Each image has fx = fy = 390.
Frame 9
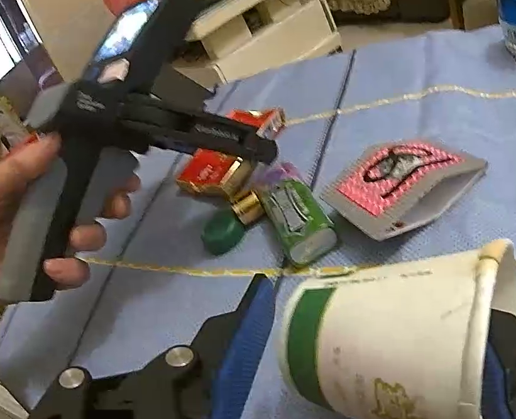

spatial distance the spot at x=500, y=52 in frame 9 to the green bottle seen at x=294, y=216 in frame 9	0.24 metres.
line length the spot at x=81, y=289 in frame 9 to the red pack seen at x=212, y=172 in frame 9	0.16 metres.
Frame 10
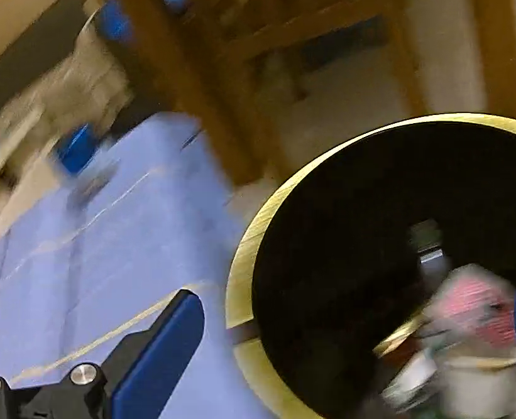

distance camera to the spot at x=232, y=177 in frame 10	1.08 metres.
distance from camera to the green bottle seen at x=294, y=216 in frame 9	0.21 metres.
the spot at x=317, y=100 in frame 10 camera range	1.22 metres.
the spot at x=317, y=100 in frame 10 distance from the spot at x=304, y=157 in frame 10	0.28 metres.
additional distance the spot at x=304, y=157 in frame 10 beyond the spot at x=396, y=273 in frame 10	0.70 metres.
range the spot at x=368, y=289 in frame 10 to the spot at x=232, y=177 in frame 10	0.76 metres.
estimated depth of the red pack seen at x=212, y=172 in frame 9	0.31 metres.
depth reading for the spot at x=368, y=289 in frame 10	0.36 metres.
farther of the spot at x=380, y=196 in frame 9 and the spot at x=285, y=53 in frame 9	The spot at x=285, y=53 in frame 9.
